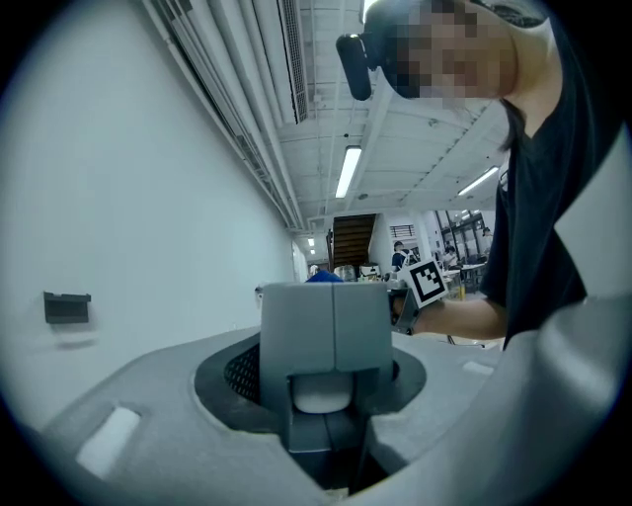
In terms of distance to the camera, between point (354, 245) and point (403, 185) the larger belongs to point (354, 245).
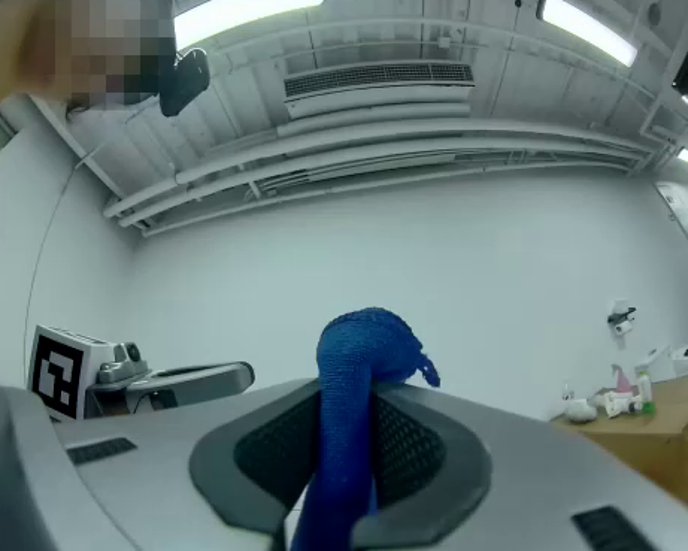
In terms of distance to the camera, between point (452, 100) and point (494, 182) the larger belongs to point (494, 182).
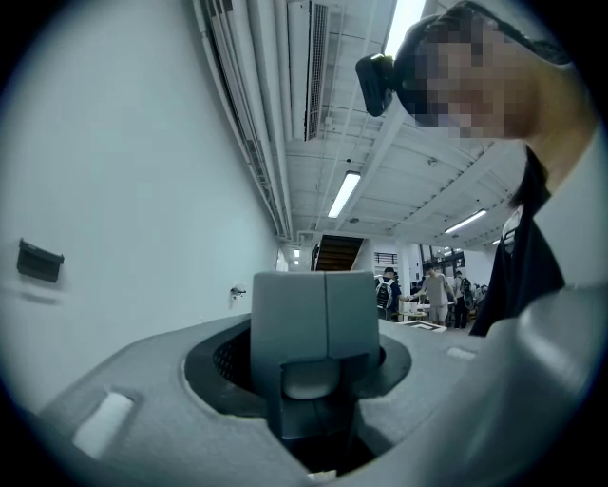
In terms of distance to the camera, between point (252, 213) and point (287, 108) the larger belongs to point (252, 213).
